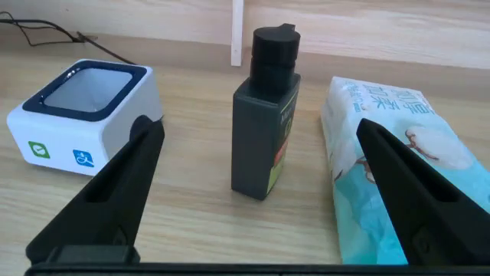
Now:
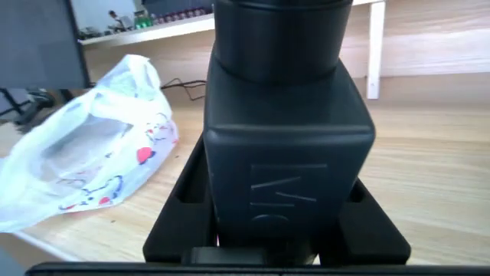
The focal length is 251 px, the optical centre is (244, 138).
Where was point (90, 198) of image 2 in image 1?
out of view
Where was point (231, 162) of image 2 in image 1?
on the gripper
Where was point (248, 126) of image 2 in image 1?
moved
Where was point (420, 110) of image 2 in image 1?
hidden
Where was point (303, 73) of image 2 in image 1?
on the gripper
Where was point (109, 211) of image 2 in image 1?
out of view
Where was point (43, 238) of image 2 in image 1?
out of view
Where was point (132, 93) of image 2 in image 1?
out of view
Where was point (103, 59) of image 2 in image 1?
out of view
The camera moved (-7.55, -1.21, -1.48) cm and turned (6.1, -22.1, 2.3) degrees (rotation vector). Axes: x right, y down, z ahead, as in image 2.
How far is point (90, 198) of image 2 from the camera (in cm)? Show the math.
In image 1: out of view, so can't triangulate
Estimated depth ≈ 35.0 cm
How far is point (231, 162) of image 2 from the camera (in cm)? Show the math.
In image 1: it moves with the camera, so can't triangulate
Estimated depth ≈ 5.6 cm
